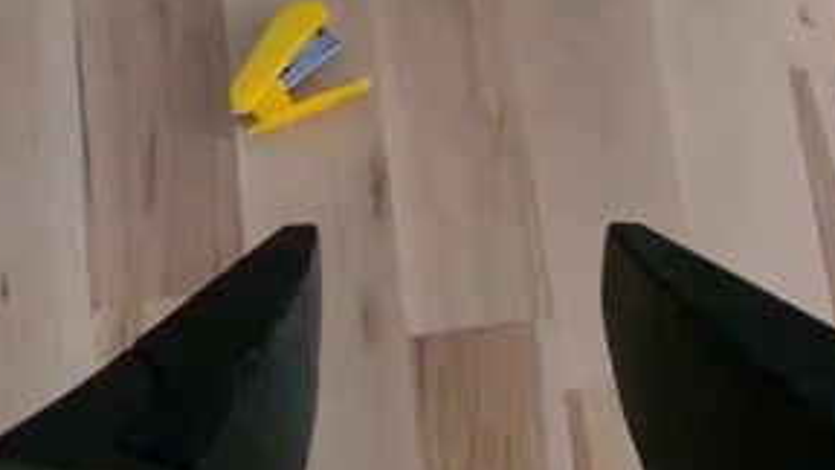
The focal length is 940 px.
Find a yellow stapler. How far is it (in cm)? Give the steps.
Pixel: (294, 50)
Edge pixels: (232, 104), (337, 43)
Size in pixels = √((337 - 232)² + (104 - 43)²) = 121 px
Real size ≈ 3.6 cm
Depth = focal length · real size / size in pixels = 940 · 3.6 / 121 = 28.0 cm
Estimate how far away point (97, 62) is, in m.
0.276
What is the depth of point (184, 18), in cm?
28.2
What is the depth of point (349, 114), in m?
0.283
